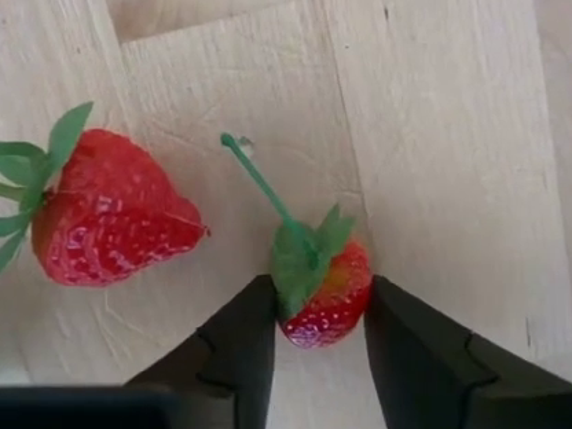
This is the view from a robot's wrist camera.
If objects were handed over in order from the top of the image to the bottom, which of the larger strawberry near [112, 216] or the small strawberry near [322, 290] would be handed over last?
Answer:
the small strawberry
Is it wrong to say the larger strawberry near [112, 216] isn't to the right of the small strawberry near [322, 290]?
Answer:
no
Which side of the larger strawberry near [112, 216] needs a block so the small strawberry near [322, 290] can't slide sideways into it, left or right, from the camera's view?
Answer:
right
